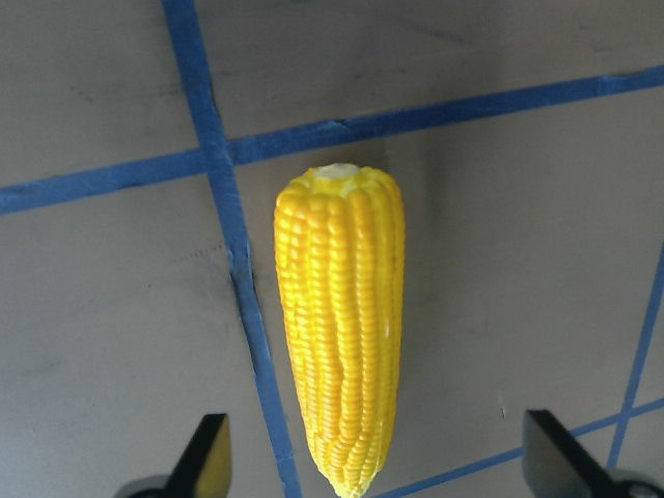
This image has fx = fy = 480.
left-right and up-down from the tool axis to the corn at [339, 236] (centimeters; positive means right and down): -1.1, -6.2
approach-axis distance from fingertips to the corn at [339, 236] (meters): 0.012
